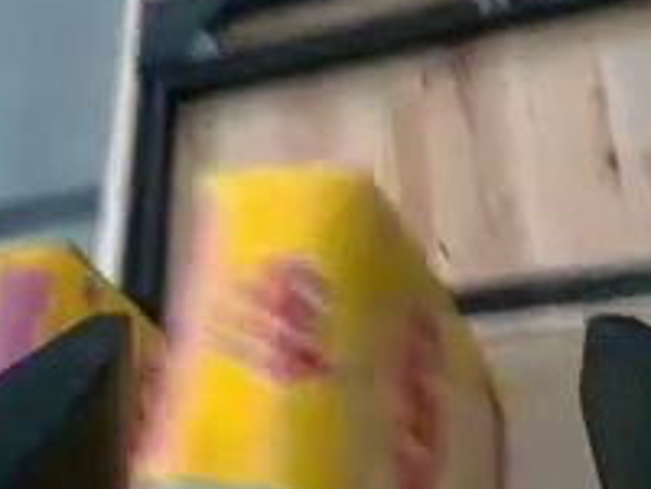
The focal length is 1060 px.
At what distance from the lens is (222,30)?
0.58 metres

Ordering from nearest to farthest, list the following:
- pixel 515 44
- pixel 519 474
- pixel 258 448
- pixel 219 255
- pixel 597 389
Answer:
pixel 597 389
pixel 258 448
pixel 219 255
pixel 519 474
pixel 515 44

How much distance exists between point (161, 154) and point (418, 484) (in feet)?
1.22

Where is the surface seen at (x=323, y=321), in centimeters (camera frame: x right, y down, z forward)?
(-0.1, 1.3, 18.9)

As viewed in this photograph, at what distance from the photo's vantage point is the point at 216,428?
0.18 m

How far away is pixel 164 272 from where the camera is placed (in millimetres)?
529

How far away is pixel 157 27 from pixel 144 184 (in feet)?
0.33

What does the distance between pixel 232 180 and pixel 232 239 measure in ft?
0.04

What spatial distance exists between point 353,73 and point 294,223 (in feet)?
1.25

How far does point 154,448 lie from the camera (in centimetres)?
19.3

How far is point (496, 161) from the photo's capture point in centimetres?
51.7

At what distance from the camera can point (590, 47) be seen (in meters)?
0.53

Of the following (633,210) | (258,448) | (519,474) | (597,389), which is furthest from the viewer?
(633,210)

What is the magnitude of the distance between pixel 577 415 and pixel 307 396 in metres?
0.14

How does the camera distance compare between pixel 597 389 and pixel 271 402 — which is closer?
pixel 597 389

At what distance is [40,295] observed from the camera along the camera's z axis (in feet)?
0.71

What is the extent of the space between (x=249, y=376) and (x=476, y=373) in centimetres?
10.2

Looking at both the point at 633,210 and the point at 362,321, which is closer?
the point at 362,321

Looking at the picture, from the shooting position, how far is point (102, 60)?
1.72m

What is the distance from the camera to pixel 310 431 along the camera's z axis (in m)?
0.18

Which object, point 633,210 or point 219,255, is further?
point 633,210

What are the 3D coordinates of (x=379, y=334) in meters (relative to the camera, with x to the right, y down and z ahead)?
(0.010, 0.017, 0.201)

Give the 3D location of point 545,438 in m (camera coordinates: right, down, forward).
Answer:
(0.060, 0.053, 0.295)
